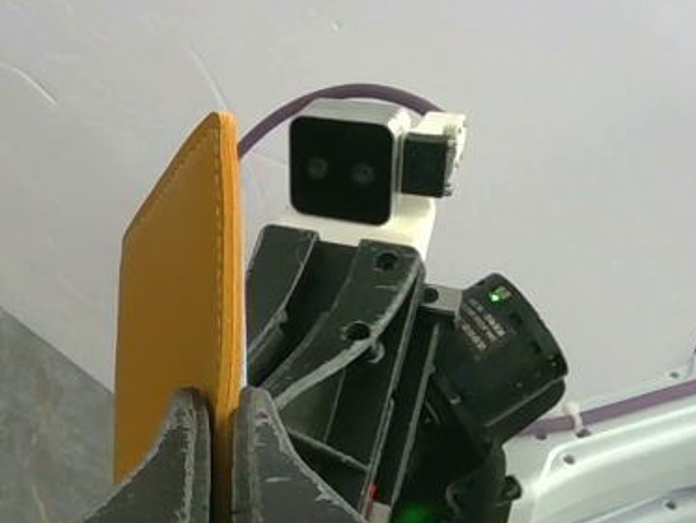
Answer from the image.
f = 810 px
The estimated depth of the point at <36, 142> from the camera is 0.681 meters.
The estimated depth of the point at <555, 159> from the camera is 0.731 meters.
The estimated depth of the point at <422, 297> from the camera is 0.294 meters.
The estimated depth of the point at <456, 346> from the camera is 0.347 meters.
